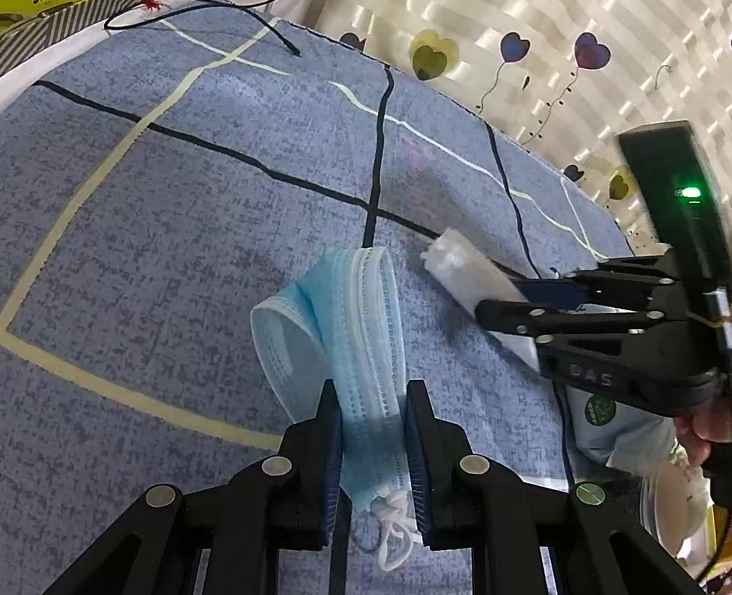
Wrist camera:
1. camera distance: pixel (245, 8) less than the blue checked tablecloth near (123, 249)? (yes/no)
No.
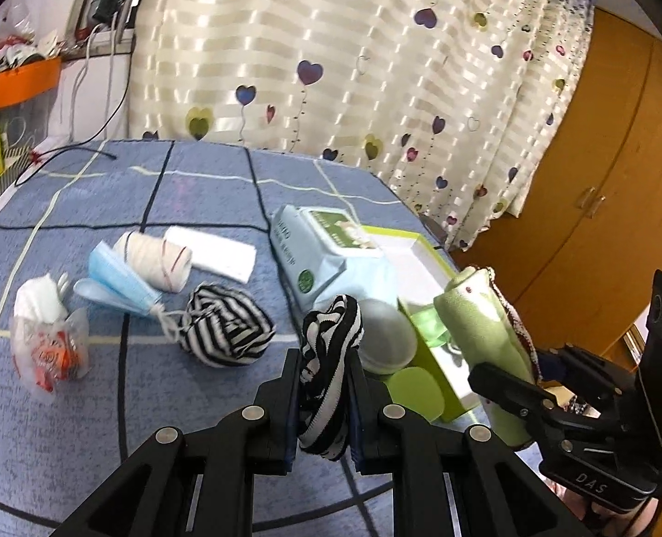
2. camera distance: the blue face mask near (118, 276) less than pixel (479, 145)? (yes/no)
Yes.
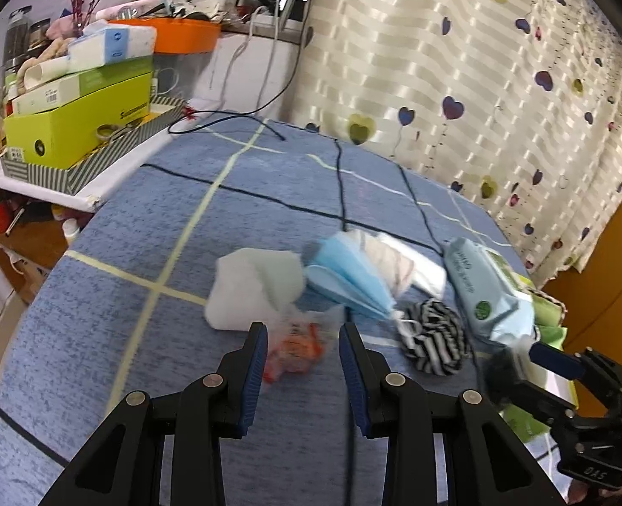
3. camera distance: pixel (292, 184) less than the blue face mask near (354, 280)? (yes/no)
No.
